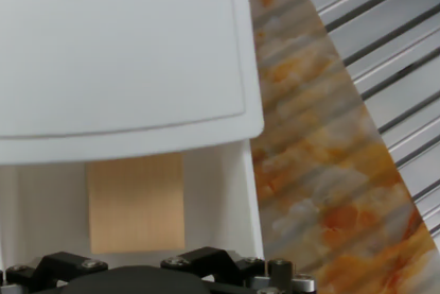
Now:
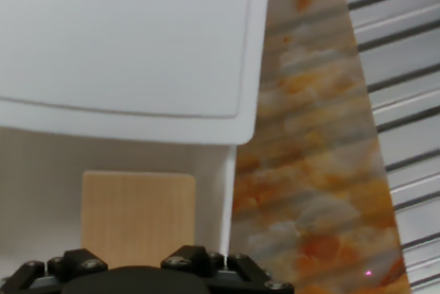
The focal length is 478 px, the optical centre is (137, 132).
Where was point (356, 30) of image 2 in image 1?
[320, 13]
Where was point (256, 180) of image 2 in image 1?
[265, 169]
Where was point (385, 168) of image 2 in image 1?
[378, 130]
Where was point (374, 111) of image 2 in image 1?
[355, 82]
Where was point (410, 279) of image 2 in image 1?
[429, 227]
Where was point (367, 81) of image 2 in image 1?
[341, 56]
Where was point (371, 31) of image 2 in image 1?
[333, 11]
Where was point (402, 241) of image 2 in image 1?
[411, 193]
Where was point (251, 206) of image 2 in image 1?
[268, 194]
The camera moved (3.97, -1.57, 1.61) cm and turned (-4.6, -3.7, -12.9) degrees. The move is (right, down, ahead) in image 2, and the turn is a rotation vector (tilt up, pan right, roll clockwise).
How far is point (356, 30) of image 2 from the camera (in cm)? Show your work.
Same point in image 1: (320, 13)
Lens distortion: small
Without the rotation = (320, 13) rotated by (4.6, 3.7, 12.9) degrees = (388, 18)
Shift in x = 388 - 356 = 32 px
Pixels from centre = 388 - 137 = 251 px
Depth = (focal length * move right - pixels from centre * move ahead) / shift = (478 * 3.97 - 251 * 1.61) / 32 = (1897.66 - 404.11) / 32 = 1493.55 / 32 = 46.7 cm
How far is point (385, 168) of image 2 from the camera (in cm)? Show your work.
Same point in image 1: (378, 130)
Lens distortion: small
Without the rotation = (378, 130) rotated by (4.6, 3.7, 12.9) degrees = (416, 150)
Shift in x = 416 - 385 = 31 px
Pixels from centre = 416 - 137 = 279 px
Depth = (focal length * move right - pixels from centre * move ahead) / shift = (478 * 3.97 - 279 * 1.61) / 31 = (1897.66 - 449.19) / 31 = 1448.47 / 31 = 46.7 cm
